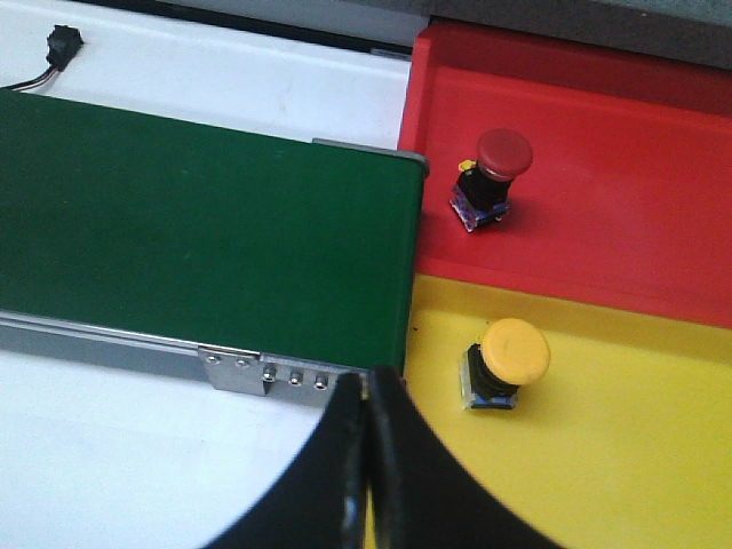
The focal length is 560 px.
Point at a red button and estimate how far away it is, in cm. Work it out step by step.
Pixel: (504, 149)
Endpoints: (477, 153), (532, 153)
Apparent size = 532 - 477 = 55 px
Actual size ≈ 3.6 cm
Distance from the camera = focal length · actual size / apparent size = 560 · 3.6 / 55 = 36.7 cm
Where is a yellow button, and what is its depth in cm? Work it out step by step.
Pixel: (515, 349)
Endpoints: (500, 320), (530, 381)
Apparent size = √((530 - 500)² + (381 - 320)²) = 68 px
Actual size ≈ 3.6 cm
Distance from the camera = focal length · actual size / apparent size = 560 · 3.6 / 68 = 29.6 cm
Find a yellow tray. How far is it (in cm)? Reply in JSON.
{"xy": [611, 456], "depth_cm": 35.6}
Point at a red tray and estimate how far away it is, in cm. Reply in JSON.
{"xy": [619, 222], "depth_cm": 44.5}
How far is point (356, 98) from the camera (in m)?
0.490
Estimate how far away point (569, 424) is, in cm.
36.4
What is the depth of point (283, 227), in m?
0.341
